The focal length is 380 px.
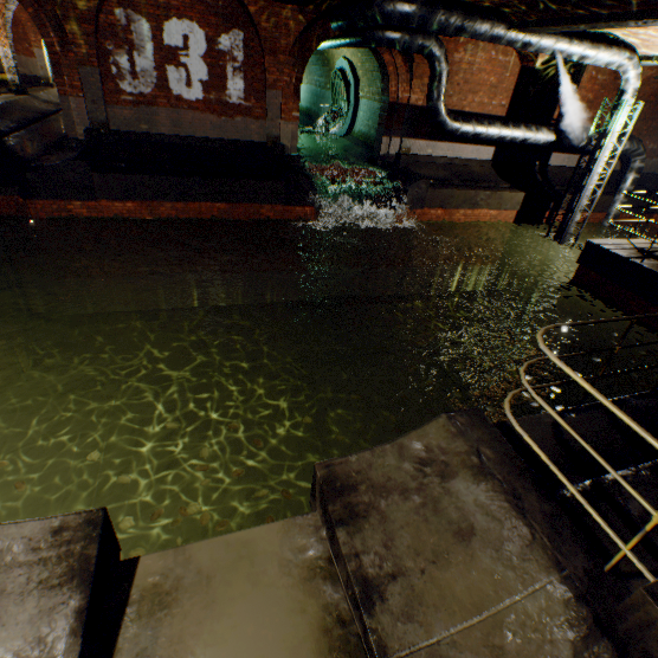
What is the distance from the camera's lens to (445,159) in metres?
14.7

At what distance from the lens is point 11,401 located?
10131 mm

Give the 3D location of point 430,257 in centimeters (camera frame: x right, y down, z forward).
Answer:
(400, -283, 1462)

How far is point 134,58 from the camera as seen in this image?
1052cm

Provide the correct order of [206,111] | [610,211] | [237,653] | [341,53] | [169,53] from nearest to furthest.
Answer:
[237,653] < [169,53] < [206,111] < [610,211] < [341,53]

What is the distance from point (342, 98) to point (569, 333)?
14.6 meters

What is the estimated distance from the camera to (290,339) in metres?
13.2

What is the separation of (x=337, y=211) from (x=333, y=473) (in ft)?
34.9

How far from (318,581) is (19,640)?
6.00 feet

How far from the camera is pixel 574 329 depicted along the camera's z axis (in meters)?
10.6

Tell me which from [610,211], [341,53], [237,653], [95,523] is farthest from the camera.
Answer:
[341,53]

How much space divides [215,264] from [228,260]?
0.42 meters

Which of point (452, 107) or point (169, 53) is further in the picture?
point (452, 107)

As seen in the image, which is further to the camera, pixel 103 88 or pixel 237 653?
pixel 103 88

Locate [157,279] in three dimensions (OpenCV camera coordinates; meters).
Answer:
(-5.34, -1.57, 12.04)

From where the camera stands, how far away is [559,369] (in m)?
11.3

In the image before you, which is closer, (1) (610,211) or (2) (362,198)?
(2) (362,198)

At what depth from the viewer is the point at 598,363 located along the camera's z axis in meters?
10.1

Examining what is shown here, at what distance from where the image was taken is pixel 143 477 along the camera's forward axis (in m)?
8.89

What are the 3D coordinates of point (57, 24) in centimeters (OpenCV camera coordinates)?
(-689, -777, 964)

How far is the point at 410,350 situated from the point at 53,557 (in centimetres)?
1210

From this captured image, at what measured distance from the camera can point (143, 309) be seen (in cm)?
1247

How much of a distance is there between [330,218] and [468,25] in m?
6.24
